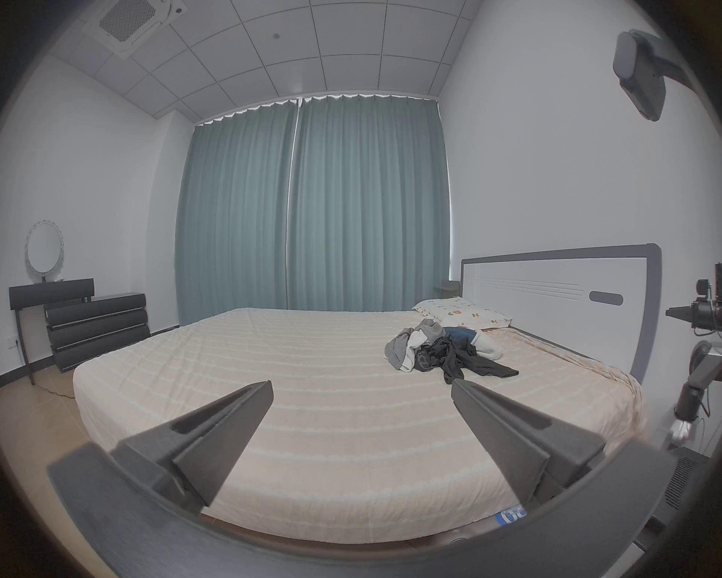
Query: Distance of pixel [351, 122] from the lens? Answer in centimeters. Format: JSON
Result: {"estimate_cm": 179}
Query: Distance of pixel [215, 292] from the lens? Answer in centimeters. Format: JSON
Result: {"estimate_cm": 198}
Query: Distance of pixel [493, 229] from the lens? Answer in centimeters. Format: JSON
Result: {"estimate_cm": 117}
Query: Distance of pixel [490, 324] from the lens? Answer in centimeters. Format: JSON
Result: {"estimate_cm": 101}
